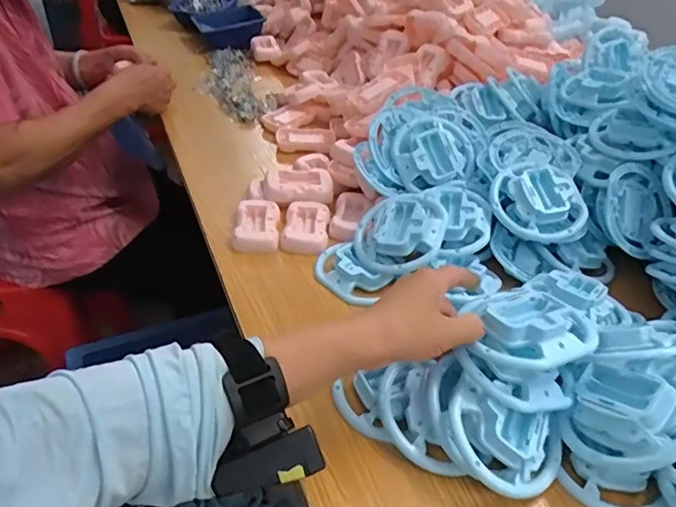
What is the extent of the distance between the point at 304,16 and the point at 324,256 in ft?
2.278

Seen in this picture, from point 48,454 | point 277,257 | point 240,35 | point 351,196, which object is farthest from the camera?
point 240,35

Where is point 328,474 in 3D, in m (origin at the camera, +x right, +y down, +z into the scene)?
(-0.007, 0.165, 0.402)

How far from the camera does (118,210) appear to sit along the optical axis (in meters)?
0.900

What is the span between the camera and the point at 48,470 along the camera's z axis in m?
0.266

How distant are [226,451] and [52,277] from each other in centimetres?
64.7

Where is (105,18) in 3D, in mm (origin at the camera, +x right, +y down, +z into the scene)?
(-815, -827, 1889)

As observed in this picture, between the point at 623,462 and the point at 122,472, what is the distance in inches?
12.67

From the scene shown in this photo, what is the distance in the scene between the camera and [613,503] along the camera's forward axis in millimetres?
401

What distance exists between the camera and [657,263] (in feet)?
1.864

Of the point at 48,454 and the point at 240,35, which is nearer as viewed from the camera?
the point at 48,454

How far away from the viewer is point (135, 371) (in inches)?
12.03

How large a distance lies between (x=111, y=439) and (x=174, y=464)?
0.040 meters

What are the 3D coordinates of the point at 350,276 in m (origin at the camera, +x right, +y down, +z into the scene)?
(0.013, 0.024, 0.557)

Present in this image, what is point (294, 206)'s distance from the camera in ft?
2.151

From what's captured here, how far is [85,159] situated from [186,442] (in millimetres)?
646

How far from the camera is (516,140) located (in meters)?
0.664

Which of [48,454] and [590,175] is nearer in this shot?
[48,454]

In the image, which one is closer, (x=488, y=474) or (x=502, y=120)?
(x=488, y=474)

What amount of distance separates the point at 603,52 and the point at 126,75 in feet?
2.270

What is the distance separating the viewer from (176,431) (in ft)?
0.967

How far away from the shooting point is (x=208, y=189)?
81.0cm

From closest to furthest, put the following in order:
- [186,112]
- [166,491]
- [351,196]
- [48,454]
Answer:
1. [48,454]
2. [166,491]
3. [351,196]
4. [186,112]
